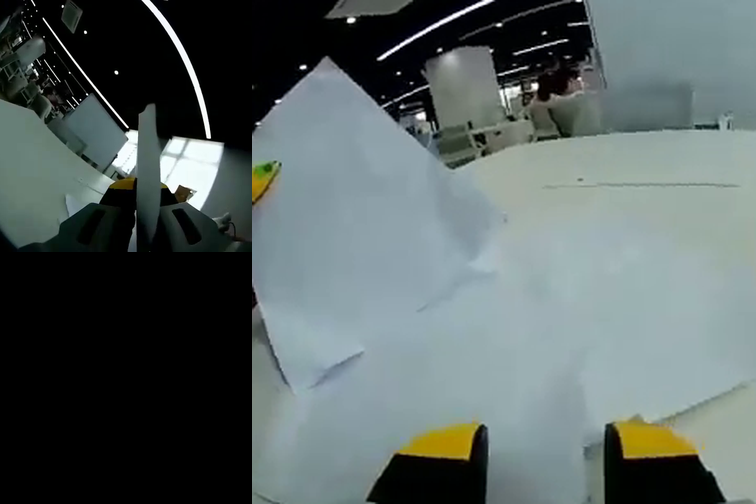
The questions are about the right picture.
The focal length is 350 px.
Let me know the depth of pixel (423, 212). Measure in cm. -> About 28.1 cm
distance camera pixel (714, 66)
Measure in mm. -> About 939 mm
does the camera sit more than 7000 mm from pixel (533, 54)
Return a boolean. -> False
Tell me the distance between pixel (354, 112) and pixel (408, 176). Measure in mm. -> About 97 mm
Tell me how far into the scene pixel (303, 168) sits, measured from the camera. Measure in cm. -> About 28.4 cm
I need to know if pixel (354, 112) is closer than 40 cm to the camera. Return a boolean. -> True
